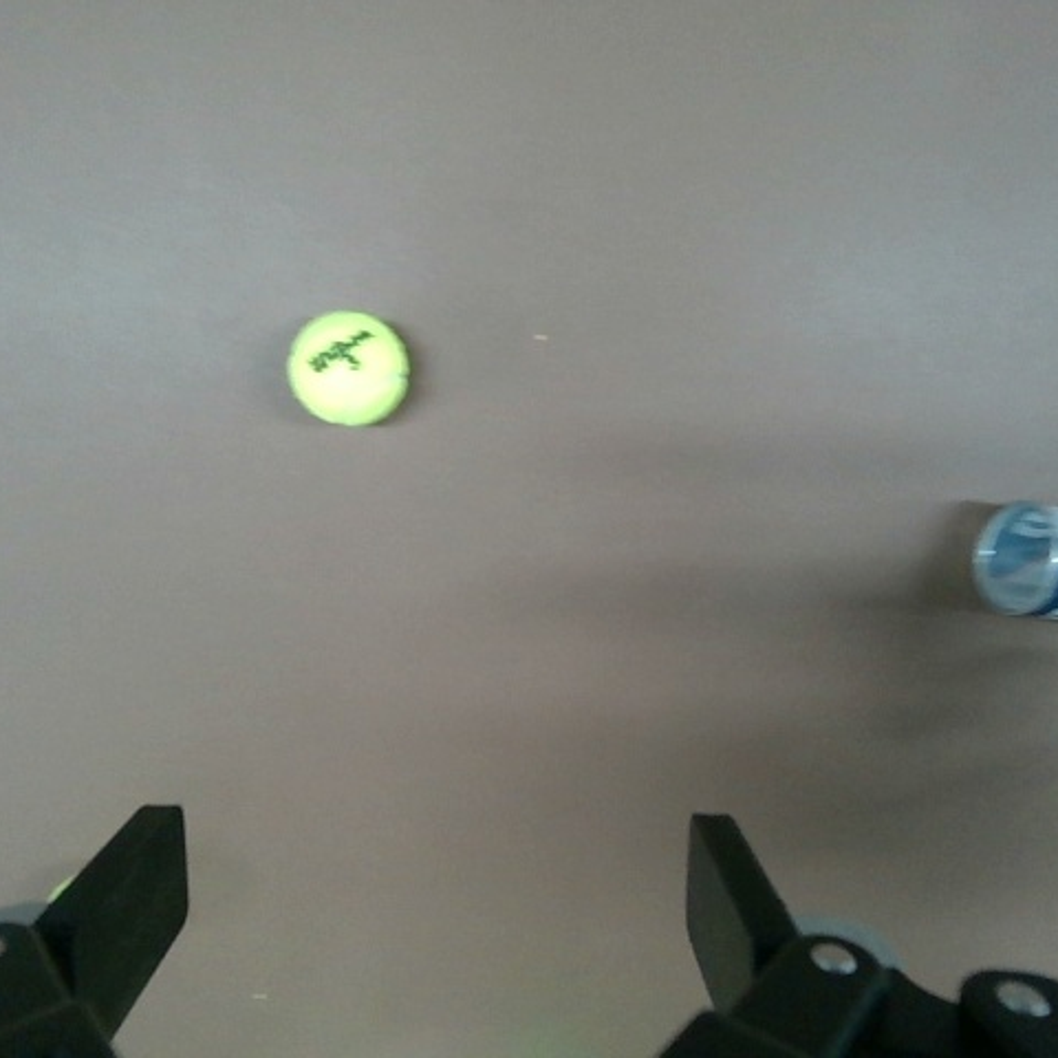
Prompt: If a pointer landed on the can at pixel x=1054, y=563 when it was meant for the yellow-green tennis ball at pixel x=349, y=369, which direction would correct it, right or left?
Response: left

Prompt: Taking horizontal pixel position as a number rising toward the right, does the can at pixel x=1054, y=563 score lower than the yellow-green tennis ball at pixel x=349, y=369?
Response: no

